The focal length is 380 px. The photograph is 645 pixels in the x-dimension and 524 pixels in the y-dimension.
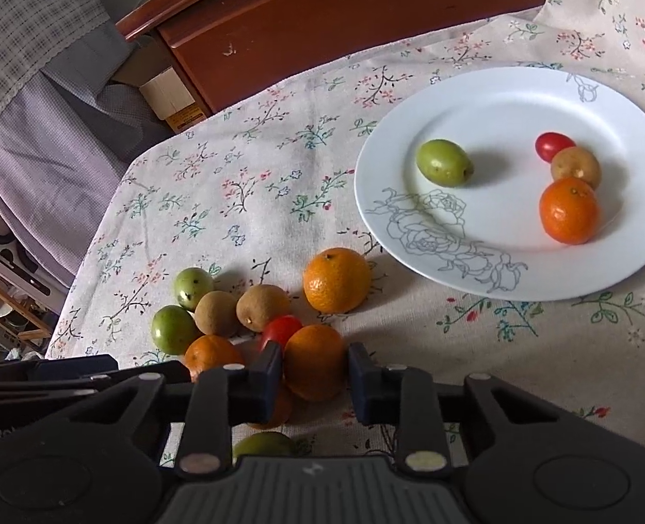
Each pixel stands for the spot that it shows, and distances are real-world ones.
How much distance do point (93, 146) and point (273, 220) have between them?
0.42 metres

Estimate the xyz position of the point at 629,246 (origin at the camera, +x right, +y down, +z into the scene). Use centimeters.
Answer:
(14.5, -0.7, 13.8)

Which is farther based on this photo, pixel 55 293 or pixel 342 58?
pixel 55 293

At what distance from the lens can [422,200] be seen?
216 millimetres

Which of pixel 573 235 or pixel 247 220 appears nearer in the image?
pixel 573 235

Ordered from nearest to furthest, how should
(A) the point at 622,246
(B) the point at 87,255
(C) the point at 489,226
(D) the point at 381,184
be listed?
(A) the point at 622,246 → (C) the point at 489,226 → (D) the point at 381,184 → (B) the point at 87,255

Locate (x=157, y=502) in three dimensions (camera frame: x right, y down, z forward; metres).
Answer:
(-0.024, 0.035, 0.044)

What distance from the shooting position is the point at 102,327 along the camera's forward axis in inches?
10.85

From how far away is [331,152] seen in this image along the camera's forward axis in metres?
0.29

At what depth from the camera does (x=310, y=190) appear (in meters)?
0.27

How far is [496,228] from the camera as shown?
0.19 m

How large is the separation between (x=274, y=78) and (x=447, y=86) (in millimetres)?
200

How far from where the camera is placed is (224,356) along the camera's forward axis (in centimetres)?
18.4

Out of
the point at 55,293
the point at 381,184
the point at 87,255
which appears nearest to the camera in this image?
the point at 381,184

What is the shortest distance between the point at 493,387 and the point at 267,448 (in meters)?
0.10

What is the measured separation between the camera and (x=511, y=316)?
0.16 meters

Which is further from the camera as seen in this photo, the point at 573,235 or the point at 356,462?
the point at 573,235

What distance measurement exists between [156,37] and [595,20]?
45.5 cm

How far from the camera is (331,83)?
1.121 feet

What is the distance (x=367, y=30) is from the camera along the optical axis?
1.098ft

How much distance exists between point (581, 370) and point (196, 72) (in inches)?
17.04

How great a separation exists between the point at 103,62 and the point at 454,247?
24.35 inches

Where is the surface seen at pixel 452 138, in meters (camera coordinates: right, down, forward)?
(0.088, -0.082, 0.238)
